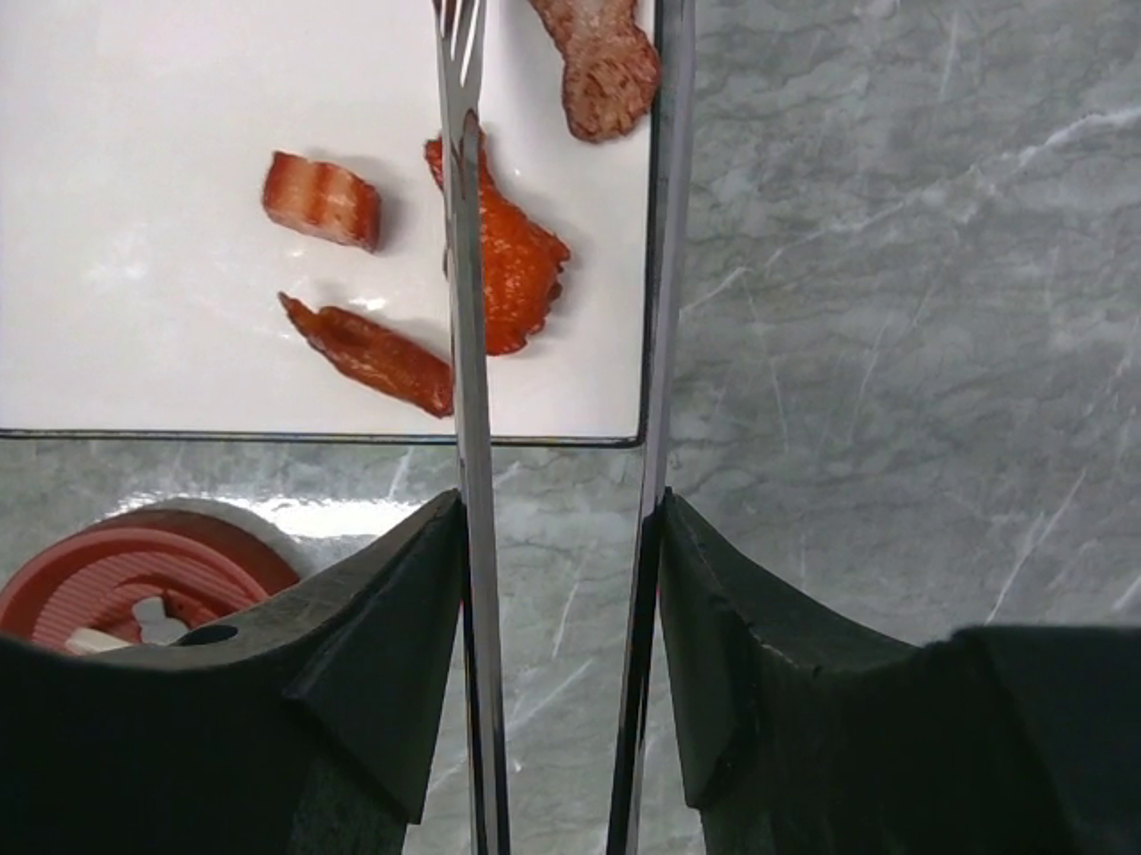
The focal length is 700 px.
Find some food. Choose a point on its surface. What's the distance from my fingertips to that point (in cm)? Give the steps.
Where the fingertips would meet: pixel (559, 510), depth ~ 14.9 cm
Food: pixel (508, 259), depth ~ 20.9 cm
Ahead = object depth - fingertip depth = 20.9 - 14.9 = 6.0 cm
Right of the fingertips ~ -1.7 cm
Down from the fingertips ~ -6.7 cm
Total distance = sqrt(ahead**2 + right**2 + down**2) = sqrt(6.0**2 + (-1.7)**2 + (-6.7)**2) = 9.2 cm
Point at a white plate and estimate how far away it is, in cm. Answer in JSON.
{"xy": [143, 357], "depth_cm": 23.0}
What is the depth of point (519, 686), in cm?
26.8
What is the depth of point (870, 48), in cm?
23.8
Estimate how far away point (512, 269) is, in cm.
20.9
